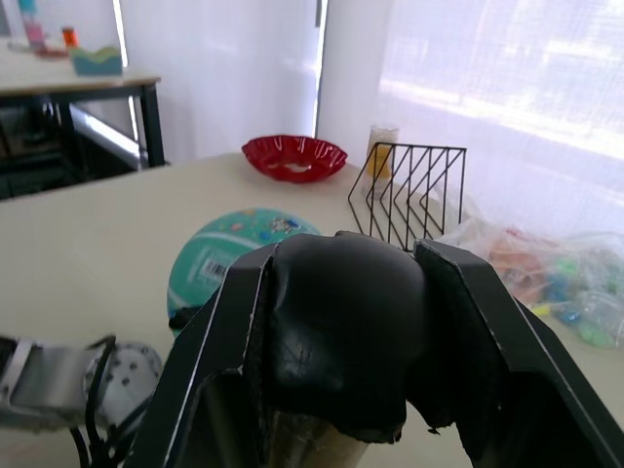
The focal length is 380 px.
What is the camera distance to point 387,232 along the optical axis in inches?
26.87

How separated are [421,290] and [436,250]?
0.010m

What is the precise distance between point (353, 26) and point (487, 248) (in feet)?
2.241

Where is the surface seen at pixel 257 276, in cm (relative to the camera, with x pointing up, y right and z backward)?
(-0.8, -1.0, -7.3)

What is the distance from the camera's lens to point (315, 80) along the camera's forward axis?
1135 millimetres

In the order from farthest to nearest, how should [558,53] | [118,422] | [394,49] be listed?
[394,49], [558,53], [118,422]

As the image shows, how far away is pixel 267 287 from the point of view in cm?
7.5

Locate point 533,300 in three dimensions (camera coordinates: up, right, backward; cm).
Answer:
(-9.3, 30.8, -52.8)

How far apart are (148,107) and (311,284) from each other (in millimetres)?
1727

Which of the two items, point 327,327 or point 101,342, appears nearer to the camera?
point 327,327

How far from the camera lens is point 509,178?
0.796 meters

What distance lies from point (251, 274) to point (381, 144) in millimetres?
719

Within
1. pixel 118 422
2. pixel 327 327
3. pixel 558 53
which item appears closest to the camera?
pixel 327 327

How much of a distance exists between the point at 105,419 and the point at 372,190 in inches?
22.66

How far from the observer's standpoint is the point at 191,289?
0.323 metres

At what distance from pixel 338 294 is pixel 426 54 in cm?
92.6

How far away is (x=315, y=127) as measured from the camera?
1.162m

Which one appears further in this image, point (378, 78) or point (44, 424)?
point (378, 78)

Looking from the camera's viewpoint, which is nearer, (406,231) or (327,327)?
(327,327)

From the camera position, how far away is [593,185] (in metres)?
0.692

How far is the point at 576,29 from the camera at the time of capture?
0.650 meters

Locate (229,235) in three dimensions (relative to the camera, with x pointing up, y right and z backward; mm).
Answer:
(-1, -72, -334)

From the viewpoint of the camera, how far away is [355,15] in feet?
3.145
